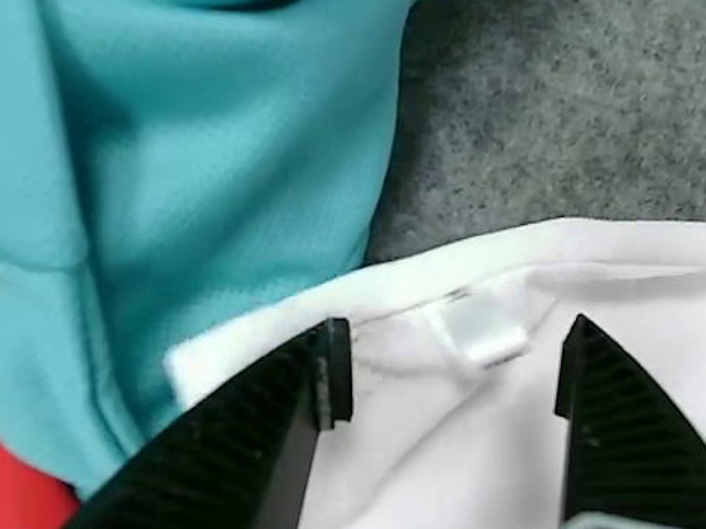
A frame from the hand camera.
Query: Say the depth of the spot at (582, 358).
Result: 0.115 meters or so.
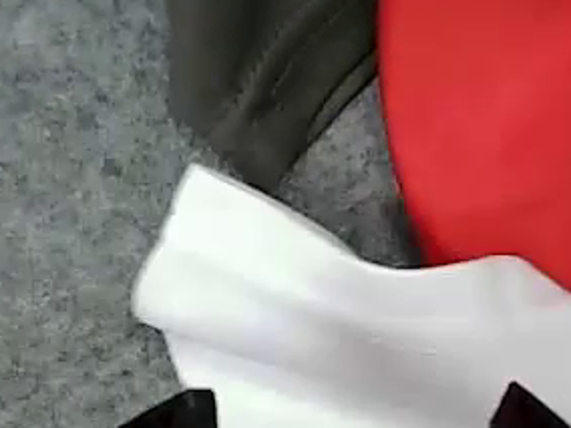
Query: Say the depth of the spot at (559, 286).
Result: 0.193 meters or so.
